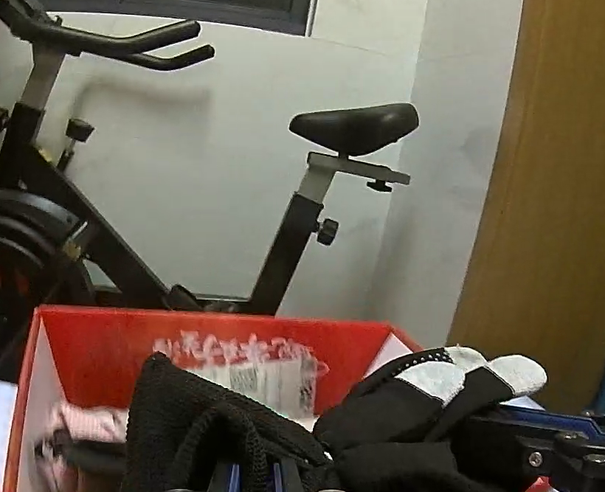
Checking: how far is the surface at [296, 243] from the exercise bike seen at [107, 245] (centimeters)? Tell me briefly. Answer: ~36.7 cm
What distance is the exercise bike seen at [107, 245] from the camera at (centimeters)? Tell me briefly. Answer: Approximately 103.2 cm.
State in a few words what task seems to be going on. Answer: Handling fabric items at a box
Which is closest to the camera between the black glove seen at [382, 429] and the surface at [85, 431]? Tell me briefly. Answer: The black glove seen at [382, 429] is nearer the lens.
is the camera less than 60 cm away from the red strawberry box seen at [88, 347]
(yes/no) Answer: Yes
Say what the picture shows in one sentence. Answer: The picture shows black fabric items by an open red box, with an exercise bike in the background.
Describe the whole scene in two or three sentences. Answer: An open red box with pink fabric inside sits in the foreground, with black fabric items, including a glove with pale fingertips, in front of it. Behind it, a black exercise bike stands against a white wall, with a brown panel on the right.
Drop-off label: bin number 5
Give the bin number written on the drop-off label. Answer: Bin number 5
